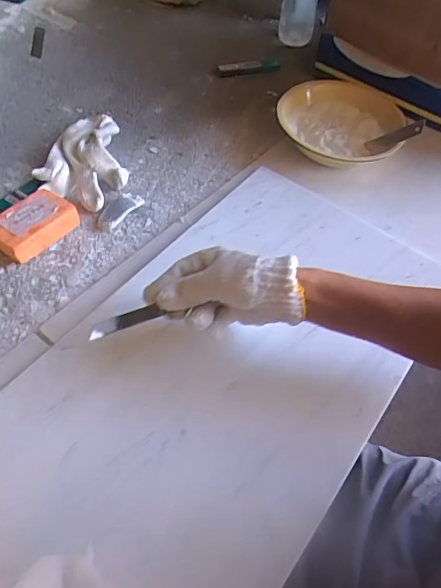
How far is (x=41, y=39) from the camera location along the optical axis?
0.83 meters

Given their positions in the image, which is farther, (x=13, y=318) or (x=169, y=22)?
(x=169, y=22)

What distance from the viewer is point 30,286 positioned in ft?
1.72

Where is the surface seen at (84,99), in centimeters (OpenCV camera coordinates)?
(-21.3, -30.5, 73.5)

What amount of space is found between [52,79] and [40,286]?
0.43 metres

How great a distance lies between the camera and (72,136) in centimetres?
63.4

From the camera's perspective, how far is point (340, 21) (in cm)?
69.8

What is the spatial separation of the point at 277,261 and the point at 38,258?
1.019 ft

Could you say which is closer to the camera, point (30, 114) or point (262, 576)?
point (262, 576)

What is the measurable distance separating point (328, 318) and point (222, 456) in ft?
0.54

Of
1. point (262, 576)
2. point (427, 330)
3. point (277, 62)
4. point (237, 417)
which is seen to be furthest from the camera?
point (277, 62)

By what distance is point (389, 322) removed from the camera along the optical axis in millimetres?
392

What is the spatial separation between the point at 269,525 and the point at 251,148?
1.725 ft

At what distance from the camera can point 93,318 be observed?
48.1cm

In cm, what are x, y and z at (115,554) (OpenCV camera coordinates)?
(-8.2, 20.4, 34.0)

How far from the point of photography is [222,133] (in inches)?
27.64

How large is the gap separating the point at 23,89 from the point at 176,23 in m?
0.32

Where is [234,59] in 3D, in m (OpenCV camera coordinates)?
(0.025, -0.405, 0.801)

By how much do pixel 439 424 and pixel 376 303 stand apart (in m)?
1.04

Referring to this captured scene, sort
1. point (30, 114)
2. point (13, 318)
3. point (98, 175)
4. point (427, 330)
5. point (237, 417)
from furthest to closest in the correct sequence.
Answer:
point (30, 114)
point (98, 175)
point (13, 318)
point (237, 417)
point (427, 330)

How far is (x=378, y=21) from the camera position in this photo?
67.4 cm

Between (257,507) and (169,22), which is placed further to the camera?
(169,22)

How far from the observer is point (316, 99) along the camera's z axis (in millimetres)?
703
